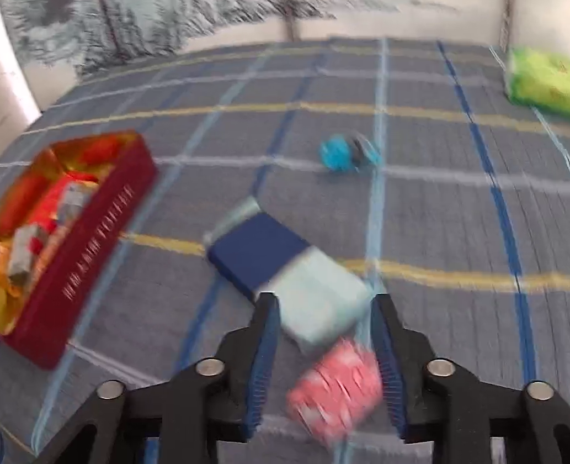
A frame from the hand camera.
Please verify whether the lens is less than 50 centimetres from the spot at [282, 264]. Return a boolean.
true

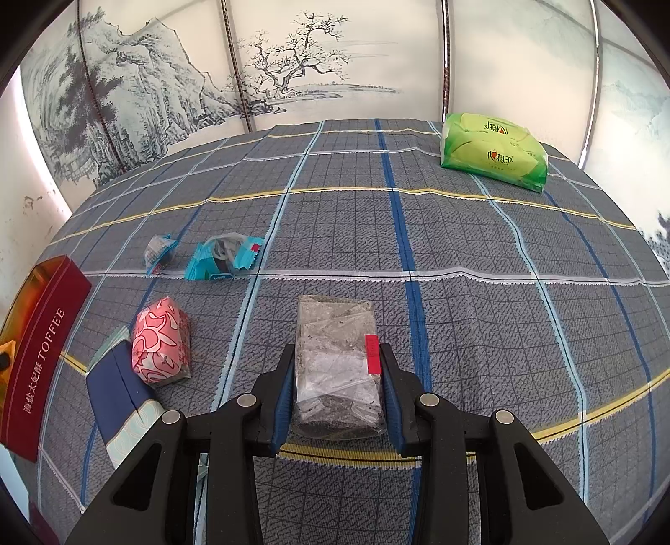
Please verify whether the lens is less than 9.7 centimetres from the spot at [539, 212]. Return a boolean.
false

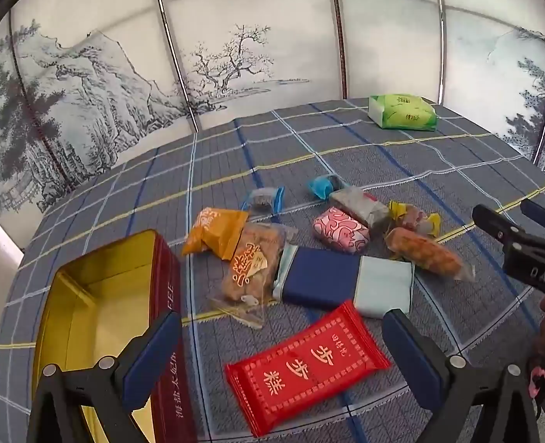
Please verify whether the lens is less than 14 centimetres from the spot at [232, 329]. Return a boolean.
false

